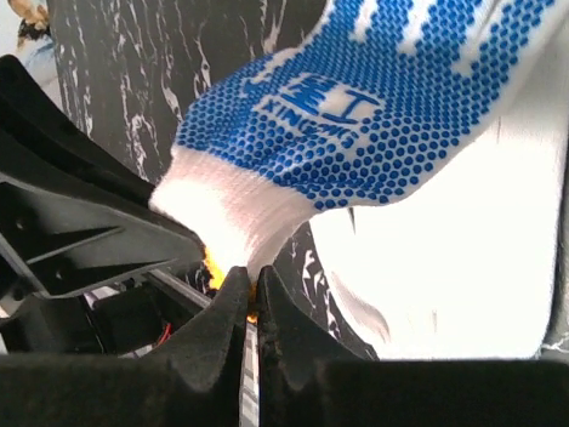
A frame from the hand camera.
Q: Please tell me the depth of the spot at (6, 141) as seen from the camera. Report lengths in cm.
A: Somewhere near 18.8 cm.
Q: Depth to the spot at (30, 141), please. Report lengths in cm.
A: Approximately 19.9 cm.
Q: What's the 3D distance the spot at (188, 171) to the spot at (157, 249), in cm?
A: About 4.0 cm apart.
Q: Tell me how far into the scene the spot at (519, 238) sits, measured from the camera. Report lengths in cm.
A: 19.9 cm or so.
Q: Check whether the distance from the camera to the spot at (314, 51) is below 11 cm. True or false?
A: false
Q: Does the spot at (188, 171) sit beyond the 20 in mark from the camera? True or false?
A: false
